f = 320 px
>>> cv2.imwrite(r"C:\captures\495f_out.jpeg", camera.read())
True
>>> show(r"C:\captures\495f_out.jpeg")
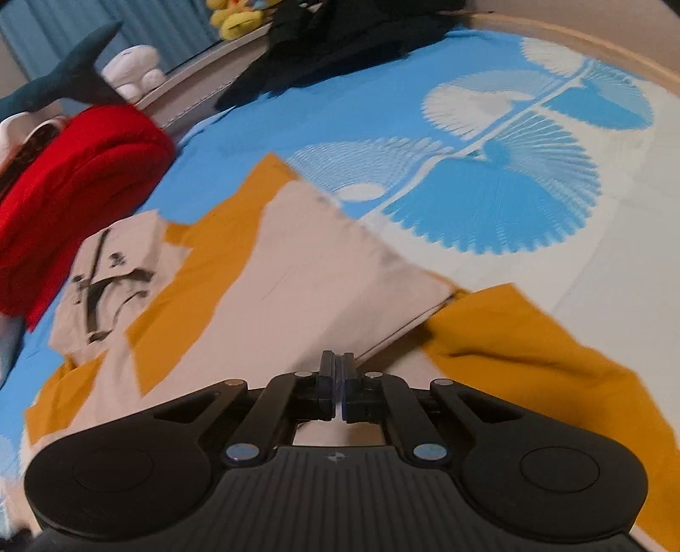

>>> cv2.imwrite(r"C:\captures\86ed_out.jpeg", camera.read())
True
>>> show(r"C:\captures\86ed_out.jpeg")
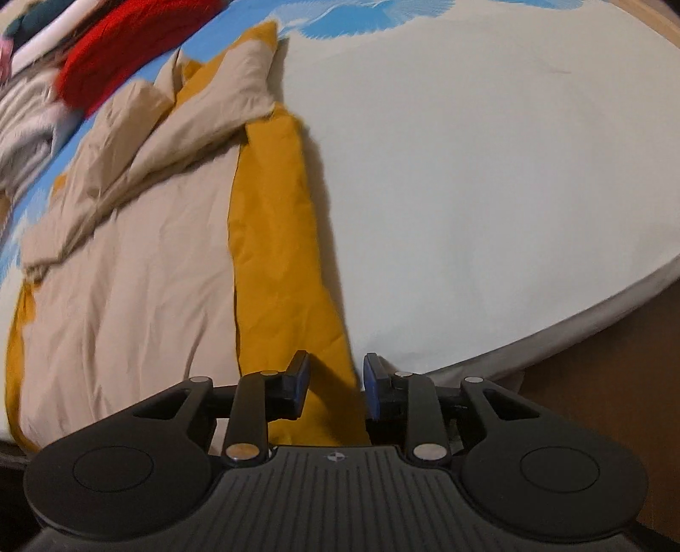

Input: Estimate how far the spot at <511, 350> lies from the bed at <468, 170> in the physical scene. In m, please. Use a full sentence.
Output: The bed at <468, 170> and the spot at <511, 350> sit about 0.122 m from each other.
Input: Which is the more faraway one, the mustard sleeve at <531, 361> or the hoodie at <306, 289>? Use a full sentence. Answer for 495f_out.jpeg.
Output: Of the mustard sleeve at <531, 361> and the hoodie at <306, 289>, the more distant from the viewpoint is the hoodie.
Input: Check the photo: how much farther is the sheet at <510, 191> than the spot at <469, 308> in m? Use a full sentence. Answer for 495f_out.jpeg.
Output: Relative to the spot at <469, 308>, the sheet at <510, 191> is further back by 0.072 m.
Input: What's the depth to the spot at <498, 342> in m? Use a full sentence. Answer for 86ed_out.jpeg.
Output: The estimated depth of the spot at <498, 342> from the camera is 0.155 m.
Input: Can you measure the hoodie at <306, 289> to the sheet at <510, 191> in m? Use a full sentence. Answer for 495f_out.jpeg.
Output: The 3D distance between the hoodie at <306, 289> and the sheet at <510, 191> comes to 0.204 m.
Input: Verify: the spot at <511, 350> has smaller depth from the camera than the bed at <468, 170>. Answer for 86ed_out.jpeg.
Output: yes
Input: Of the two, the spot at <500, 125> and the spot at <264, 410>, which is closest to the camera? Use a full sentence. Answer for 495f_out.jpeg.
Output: Of the spot at <500, 125> and the spot at <264, 410>, the camera is closer to the spot at <264, 410>.
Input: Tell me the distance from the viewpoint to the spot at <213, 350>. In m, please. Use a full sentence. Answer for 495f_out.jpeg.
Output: The spot at <213, 350> sits 0.225 m from the camera.
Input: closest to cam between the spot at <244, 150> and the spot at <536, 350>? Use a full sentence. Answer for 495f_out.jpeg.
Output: Looking at the spot at <244, 150> and the spot at <536, 350>, what sits nearer the lens is the spot at <536, 350>.
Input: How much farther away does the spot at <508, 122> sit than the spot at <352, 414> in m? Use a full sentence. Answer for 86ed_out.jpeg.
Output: From the viewpoint, the spot at <508, 122> is farther than the spot at <352, 414> by approximately 0.057 m.
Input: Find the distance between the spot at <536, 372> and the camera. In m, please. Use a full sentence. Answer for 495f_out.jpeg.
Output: The estimated depth of the spot at <536, 372> from the camera is 0.158 m.
